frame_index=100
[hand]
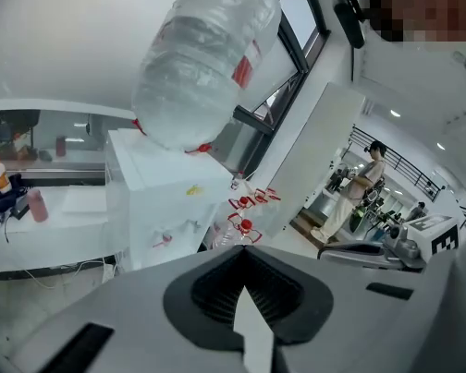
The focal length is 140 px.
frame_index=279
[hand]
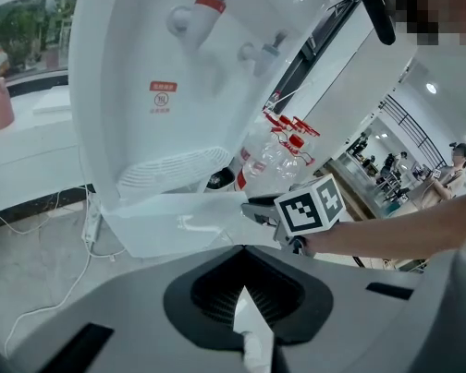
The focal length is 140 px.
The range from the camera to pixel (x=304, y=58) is 0.920 metres.
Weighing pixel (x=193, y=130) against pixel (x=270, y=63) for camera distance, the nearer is pixel (x=270, y=63).
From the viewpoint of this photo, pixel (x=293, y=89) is 1.116 metres away.
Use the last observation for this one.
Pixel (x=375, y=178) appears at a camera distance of 3.785 metres.
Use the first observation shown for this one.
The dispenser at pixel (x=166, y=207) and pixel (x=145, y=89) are 0.244 metres apart.
